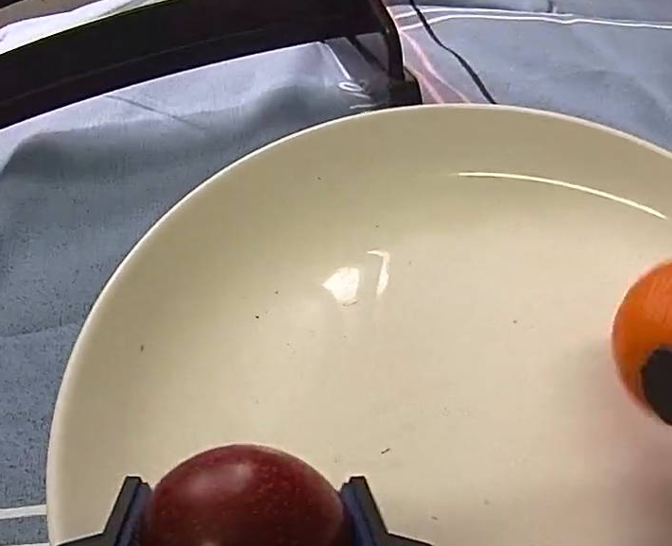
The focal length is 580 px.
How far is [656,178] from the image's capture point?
0.205m

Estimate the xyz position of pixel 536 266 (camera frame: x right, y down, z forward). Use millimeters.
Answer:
(72, -4, 202)

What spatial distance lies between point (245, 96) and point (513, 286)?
197mm

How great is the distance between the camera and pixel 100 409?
0.144 meters

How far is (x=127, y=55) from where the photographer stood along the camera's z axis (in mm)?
281

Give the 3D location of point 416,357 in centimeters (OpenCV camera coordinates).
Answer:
(2.5, 2.6, 17.8)

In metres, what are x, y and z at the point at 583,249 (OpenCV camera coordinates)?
(0.094, -0.011, 0.207)

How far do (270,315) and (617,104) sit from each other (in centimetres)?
24.3

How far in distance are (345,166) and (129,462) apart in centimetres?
13.3

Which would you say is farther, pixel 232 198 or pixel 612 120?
pixel 612 120

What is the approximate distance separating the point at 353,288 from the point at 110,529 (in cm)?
12.5

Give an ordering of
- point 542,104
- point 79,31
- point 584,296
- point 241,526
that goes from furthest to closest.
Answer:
point 542,104 > point 79,31 > point 584,296 > point 241,526

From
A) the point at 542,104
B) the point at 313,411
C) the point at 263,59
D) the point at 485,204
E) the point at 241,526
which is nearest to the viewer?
the point at 241,526

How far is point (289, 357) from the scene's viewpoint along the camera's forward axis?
179 millimetres

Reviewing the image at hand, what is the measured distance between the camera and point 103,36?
0.272 m

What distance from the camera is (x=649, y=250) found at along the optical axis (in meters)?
0.202

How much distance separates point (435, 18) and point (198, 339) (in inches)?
12.18

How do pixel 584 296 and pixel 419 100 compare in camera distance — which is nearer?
pixel 584 296

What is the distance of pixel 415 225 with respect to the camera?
0.215m

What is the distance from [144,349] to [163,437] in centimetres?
2.8

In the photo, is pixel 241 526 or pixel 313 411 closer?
pixel 241 526

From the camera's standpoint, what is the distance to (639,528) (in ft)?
0.444

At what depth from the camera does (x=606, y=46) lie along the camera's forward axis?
1.156 feet
